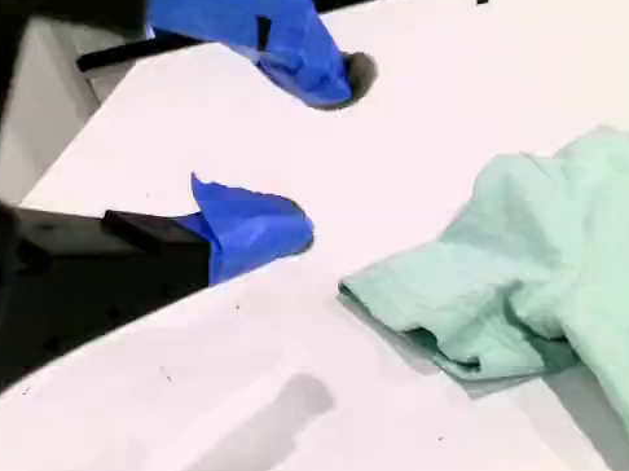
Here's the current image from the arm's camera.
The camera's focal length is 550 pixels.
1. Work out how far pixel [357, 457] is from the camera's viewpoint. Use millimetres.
127mm
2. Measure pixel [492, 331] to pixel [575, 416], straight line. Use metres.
0.029m
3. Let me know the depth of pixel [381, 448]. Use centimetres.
12.7cm
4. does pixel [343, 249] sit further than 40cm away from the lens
no
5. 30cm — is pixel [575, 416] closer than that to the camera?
yes
